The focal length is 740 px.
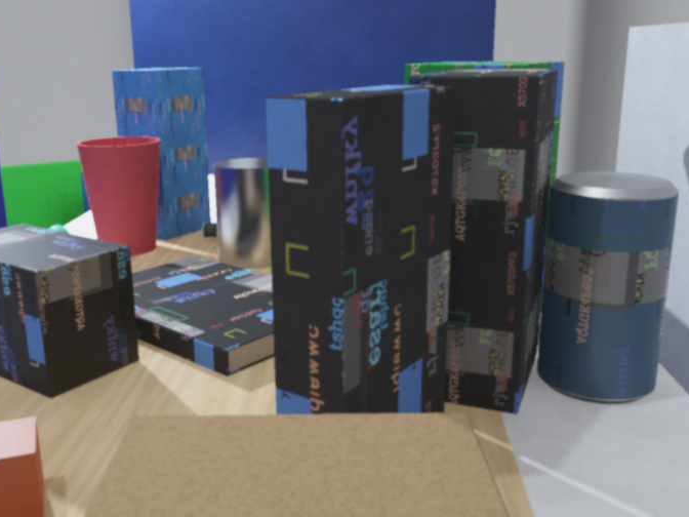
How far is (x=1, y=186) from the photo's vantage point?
123.4 cm

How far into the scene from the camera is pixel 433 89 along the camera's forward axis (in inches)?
13.25

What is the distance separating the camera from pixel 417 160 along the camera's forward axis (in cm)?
33.4

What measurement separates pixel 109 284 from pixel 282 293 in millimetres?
170

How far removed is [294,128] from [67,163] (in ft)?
5.653

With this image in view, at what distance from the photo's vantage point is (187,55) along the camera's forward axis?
115.4 centimetres

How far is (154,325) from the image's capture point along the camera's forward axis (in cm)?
49.2

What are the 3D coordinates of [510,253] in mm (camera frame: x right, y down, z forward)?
(85, -2, 384)

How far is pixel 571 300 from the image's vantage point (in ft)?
1.361

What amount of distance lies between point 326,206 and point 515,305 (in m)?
0.142

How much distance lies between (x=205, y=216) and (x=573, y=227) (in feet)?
1.653

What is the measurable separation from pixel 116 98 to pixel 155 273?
26.0 cm

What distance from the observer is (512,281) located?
0.388 meters

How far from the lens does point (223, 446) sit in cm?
22.1

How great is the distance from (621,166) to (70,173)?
4.376ft

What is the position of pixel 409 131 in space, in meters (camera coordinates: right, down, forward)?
(0.028, -0.055, 0.324)

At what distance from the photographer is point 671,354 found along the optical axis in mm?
995

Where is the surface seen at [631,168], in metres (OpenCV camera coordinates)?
(0.431, -0.135, 1.142)
